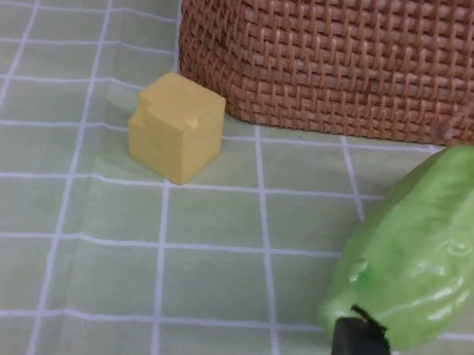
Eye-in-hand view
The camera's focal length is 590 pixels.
**To increase the gap between the yellow cube seen at column 176, row 123 and the cucumber by moving only the yellow cube seen at column 176, row 123, do I sweep it right or left in the image?**
left

**Which direction, as seen by the camera, would carry the cucumber toward the yellow cube seen at column 176, row 123 rather than away from it: right or left?**
left

**Where should a text box go to avoid covering the basket seen at column 427, row 54, left or right?**
left

**Scrolling through this picture from its lower end, which of the yellow cube seen at column 176, row 123 or the cucumber do you come across first?**
the cucumber

**If someone viewed this photo upside down, would the cucumber look higher than the yellow cube seen at column 176, row 123 to them?**
yes

